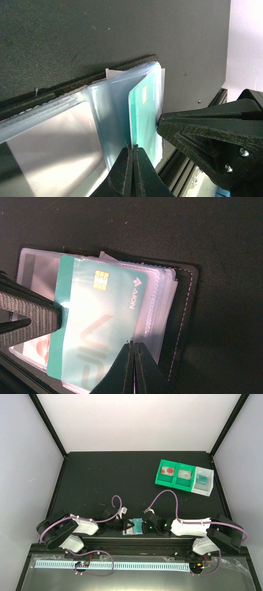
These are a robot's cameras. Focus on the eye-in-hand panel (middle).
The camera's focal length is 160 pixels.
<question>Looking at this photo, what's the depth of the teal credit card at (102, 312), in m? Leave out the unit.</question>
<answer>0.101</answer>
<question>Looking at this photo, would you say the spot at pixel (136, 223) is nearer to the camera than the spot at pixel (69, 227)?</question>
<answer>Yes</answer>
<question>Is the spot at pixel (111, 352) less than 0.05 m away from where the picture was taken?</question>
<answer>No</answer>
<question>Quick check: how far is the teal credit card at (102, 312) from the spot at pixel (118, 370), in m? Leave out the unit.</question>
<answer>0.045</answer>
<question>Which one is more distant from the lens: the spot at pixel (213, 343) or the spot at pixel (118, 370)?</question>
<answer>spot at pixel (213, 343)</answer>
